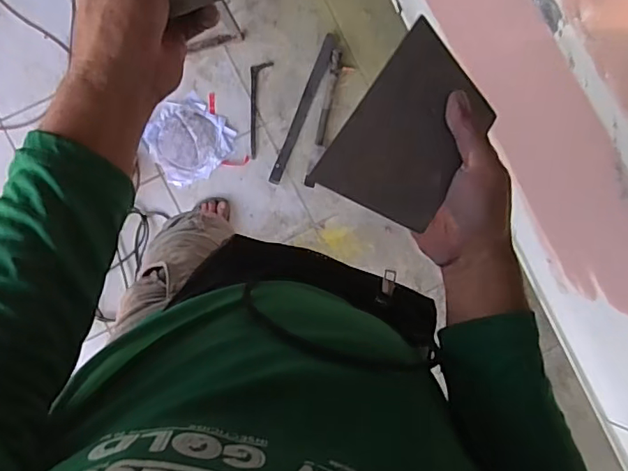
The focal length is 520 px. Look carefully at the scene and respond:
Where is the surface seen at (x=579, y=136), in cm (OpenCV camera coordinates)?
(38.1, -14.2, 75.1)

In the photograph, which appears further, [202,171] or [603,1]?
[202,171]

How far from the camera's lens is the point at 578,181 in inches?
31.57

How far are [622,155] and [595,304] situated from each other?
31.5 centimetres

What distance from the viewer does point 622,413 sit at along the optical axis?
94.7 centimetres

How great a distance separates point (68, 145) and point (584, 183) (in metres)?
0.728

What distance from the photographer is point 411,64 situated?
385mm

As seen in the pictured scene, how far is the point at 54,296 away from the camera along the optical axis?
32.3cm

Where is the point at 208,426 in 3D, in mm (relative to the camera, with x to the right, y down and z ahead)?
(-52, 95, 260)

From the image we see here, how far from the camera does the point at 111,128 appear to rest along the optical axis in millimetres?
340

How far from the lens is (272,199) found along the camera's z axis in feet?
4.786

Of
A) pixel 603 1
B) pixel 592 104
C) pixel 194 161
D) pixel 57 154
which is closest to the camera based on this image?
pixel 57 154

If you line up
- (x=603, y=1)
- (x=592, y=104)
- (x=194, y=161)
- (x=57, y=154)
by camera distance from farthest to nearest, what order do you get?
1. (x=194, y=161)
2. (x=592, y=104)
3. (x=603, y=1)
4. (x=57, y=154)

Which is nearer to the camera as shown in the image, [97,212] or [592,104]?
[97,212]

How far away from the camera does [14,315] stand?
0.306m

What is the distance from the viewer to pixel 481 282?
40.2 centimetres

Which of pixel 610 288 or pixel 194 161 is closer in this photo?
pixel 610 288

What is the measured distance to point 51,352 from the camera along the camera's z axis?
1.075 ft

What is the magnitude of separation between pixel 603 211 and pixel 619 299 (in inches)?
5.79

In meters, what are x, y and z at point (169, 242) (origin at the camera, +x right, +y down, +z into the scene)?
(-0.191, 0.010, 0.691)

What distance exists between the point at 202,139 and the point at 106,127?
113.7cm

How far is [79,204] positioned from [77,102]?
0.210ft

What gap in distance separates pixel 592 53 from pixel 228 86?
102.0cm
